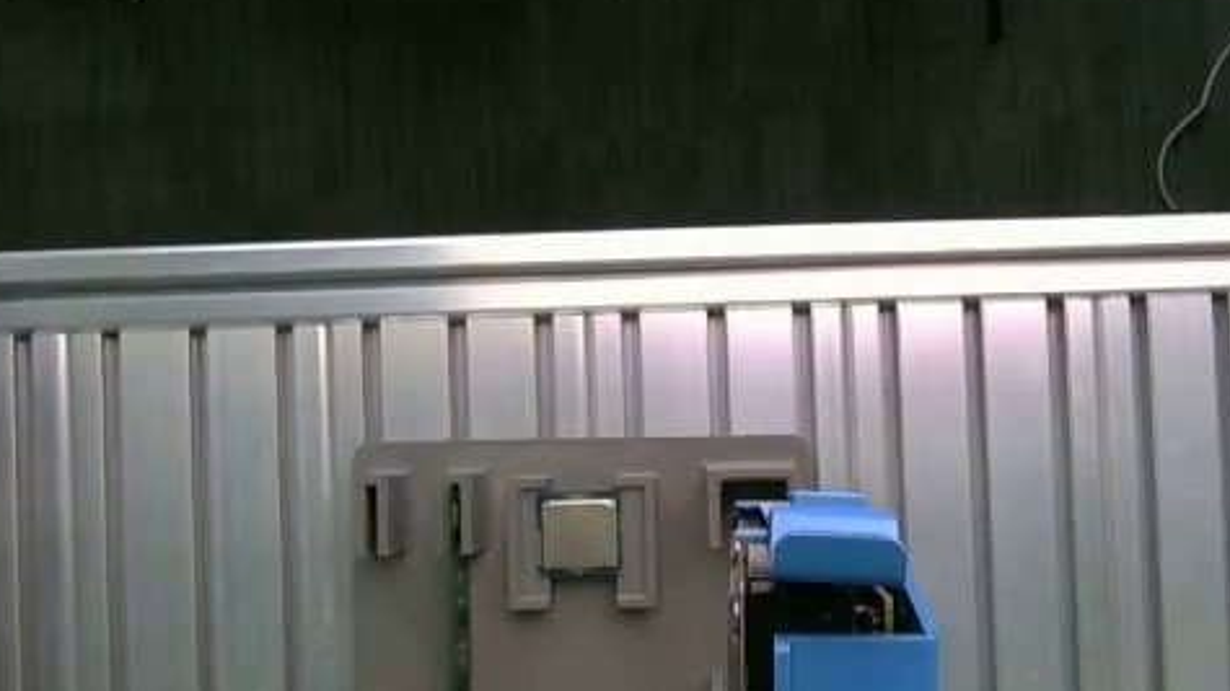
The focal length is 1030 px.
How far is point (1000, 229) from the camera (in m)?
0.48
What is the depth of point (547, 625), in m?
0.46
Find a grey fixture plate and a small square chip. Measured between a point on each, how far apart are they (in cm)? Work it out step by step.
Grey fixture plate: pixel (671, 650), depth ≈ 45.9 cm
Small square chip: pixel (583, 531), depth ≈ 44.6 cm
Difference in the image plane ≈ 6.6 cm
Depth difference = 45.9 - 44.6 = 1.3 cm
Total distance = sqrt(difference in the image plane^2 + depth difference^2) = sqrt(6.6^2 + 1.3^2) = 6.7 cm
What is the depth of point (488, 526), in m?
0.45
